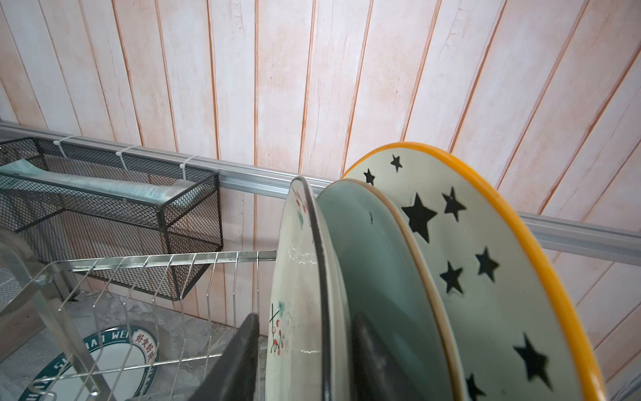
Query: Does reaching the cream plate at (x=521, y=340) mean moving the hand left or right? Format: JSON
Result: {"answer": "right"}
